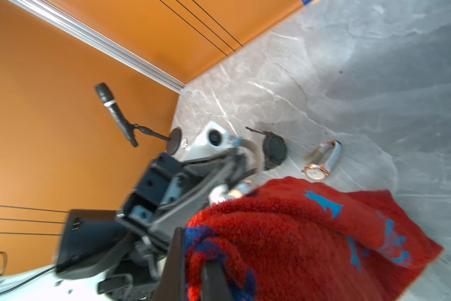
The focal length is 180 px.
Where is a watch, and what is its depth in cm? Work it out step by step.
Position in the image: (316, 170)
Opposite edges: (310, 152), (333, 165)
Size in the image = √((333 - 310)² + (165 - 152)²) = 26 px
Physical size ≈ 4.0 cm
Distance = focal length · physical size / size in the image = 180 · 4.0 / 26 = 27.7 cm
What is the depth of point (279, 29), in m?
0.456
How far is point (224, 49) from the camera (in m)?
0.639
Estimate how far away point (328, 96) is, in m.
0.308
